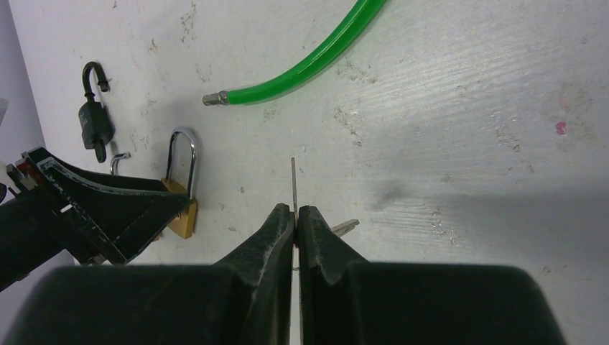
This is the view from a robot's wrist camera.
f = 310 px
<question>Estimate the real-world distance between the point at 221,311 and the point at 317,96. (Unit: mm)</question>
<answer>186 mm</answer>
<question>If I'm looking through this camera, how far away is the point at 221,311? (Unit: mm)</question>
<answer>36 mm</answer>
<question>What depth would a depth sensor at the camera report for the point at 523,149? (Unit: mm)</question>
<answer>143 mm</answer>
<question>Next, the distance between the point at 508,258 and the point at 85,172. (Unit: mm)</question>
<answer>368 mm</answer>
